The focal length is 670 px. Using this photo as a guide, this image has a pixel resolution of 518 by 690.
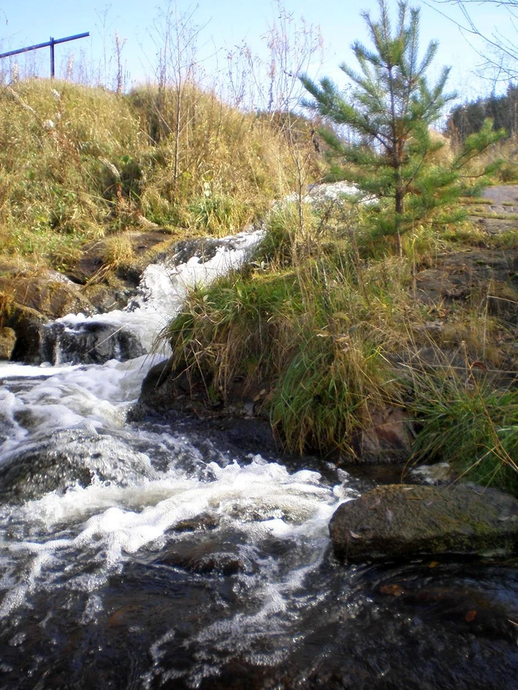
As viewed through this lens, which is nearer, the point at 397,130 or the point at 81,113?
the point at 397,130

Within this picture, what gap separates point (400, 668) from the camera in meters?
2.30

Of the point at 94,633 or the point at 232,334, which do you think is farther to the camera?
the point at 232,334

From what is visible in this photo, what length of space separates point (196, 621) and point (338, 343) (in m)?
2.21

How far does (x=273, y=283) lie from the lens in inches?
211

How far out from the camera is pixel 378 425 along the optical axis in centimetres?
426

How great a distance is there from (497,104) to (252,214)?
7859 mm

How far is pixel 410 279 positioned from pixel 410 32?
206 centimetres

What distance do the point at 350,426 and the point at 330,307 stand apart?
35.4 inches

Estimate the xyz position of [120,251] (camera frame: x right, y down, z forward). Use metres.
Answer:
(-1.75, -1.18, 8.48)

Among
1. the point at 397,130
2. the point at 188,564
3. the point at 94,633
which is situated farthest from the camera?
the point at 397,130

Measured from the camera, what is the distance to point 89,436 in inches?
172

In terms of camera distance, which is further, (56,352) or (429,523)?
(56,352)

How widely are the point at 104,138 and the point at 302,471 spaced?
8472 mm

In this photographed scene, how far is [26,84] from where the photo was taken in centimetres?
1227

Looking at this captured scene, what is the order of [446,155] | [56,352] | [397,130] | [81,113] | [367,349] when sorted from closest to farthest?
[367,349]
[397,130]
[56,352]
[446,155]
[81,113]

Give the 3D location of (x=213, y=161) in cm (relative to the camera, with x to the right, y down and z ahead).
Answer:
(-71, -283, 1031)

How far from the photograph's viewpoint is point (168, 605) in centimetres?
269

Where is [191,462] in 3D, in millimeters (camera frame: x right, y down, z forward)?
(-430, 753, 4281)

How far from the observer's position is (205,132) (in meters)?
10.6

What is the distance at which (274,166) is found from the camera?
10.2 m

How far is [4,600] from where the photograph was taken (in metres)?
2.70

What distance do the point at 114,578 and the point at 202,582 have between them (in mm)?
382
